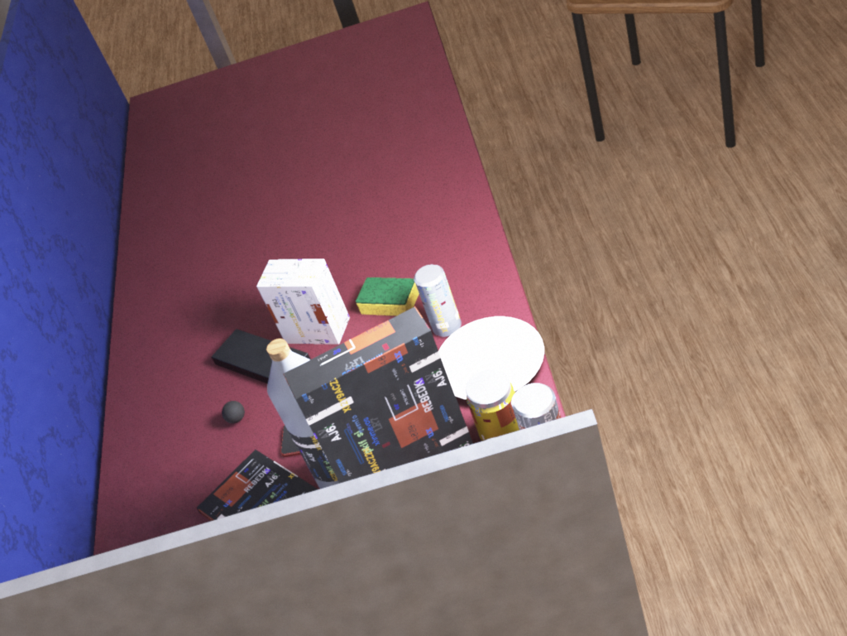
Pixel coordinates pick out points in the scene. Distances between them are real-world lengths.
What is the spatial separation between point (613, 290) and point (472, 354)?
1.01 metres

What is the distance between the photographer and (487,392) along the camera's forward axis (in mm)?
1710

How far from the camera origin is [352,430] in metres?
1.62

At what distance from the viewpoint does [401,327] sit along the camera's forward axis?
5.186 feet

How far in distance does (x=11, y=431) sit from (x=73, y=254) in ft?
1.86

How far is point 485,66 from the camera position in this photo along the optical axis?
3715 millimetres

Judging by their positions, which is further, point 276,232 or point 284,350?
point 276,232

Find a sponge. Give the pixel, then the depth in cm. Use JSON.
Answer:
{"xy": [387, 296], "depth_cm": 204.0}

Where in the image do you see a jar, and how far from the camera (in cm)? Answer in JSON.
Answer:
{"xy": [491, 403], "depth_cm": 169.8}

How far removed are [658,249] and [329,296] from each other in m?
1.20

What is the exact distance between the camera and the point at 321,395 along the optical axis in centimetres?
155.2

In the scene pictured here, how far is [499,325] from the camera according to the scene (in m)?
1.94

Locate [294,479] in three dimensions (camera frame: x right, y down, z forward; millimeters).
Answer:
(-210, 262, 1821)

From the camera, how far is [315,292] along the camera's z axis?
194.7cm

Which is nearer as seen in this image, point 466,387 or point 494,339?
point 466,387

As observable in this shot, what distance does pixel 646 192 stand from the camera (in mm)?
3067

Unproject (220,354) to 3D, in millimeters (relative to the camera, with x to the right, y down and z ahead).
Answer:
(-376, 67, 2069)

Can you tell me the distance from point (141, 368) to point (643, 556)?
1.08 meters

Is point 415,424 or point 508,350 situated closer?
point 415,424
